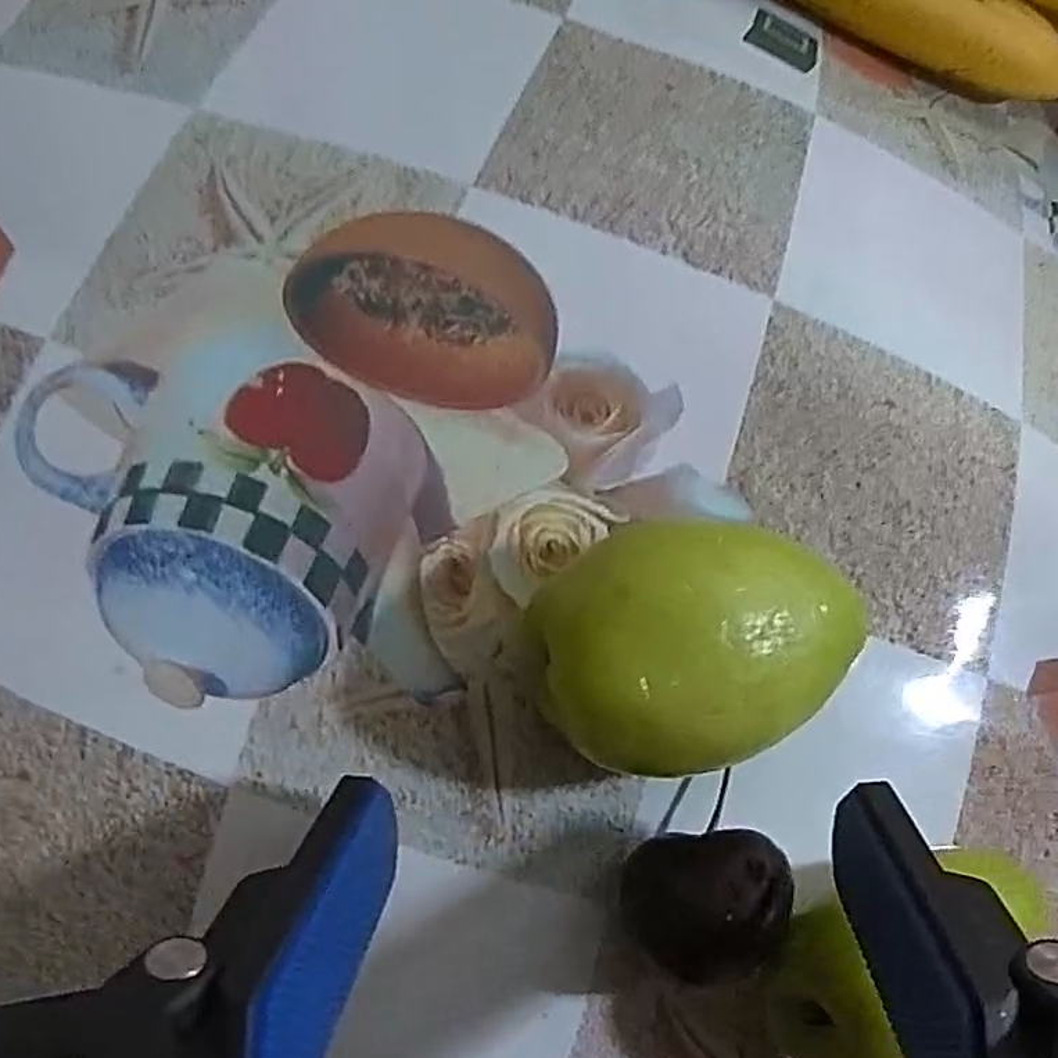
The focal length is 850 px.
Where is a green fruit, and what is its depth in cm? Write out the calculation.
Position in the image: (696, 644)
Edges: (566, 736), (808, 550)
Apparent size = √((808 − 566)² + (736 − 550)²) = 305 px
Physical size ≈ 4.6 cm
Distance = focal length × physical size ÷ apparent size = 850 × 4.6 ÷ 305 = 12.8 cm
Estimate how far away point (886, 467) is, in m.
0.17
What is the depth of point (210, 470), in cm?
13.6
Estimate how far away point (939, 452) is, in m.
0.17
